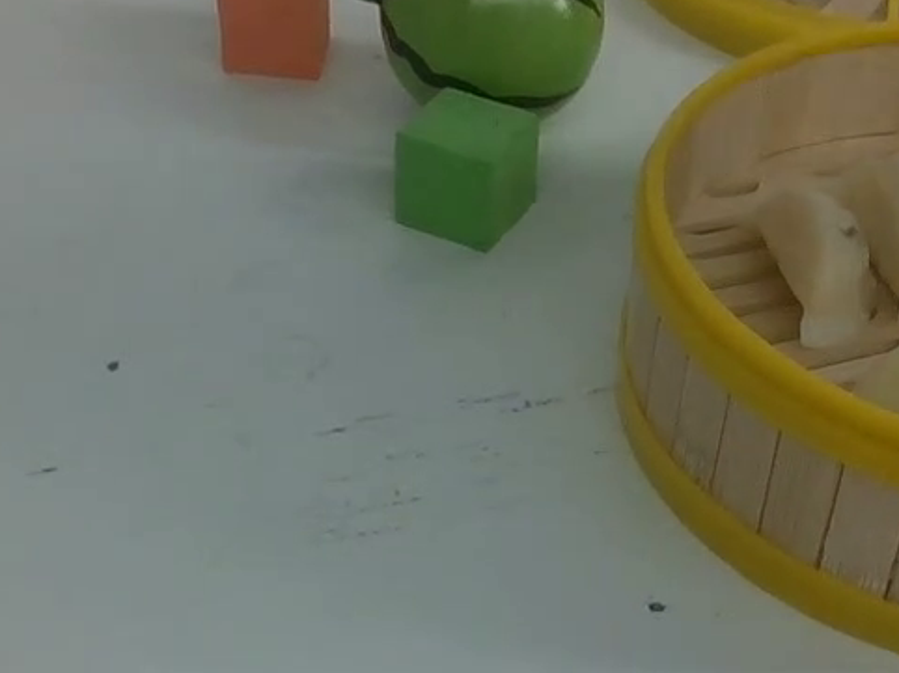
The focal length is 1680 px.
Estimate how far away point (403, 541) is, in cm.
44.3
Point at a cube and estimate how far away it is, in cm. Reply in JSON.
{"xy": [467, 144], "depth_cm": 52.8}
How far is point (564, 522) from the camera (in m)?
0.45
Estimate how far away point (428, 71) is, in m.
0.56
